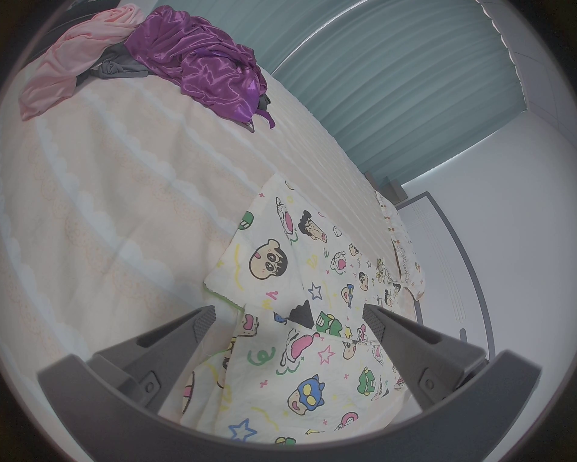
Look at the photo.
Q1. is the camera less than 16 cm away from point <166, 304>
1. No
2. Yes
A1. 2. Yes

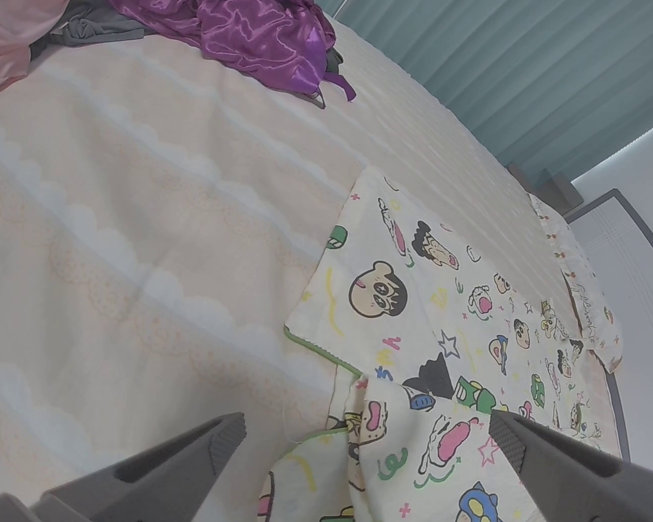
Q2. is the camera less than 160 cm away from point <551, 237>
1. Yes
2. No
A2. 1. Yes

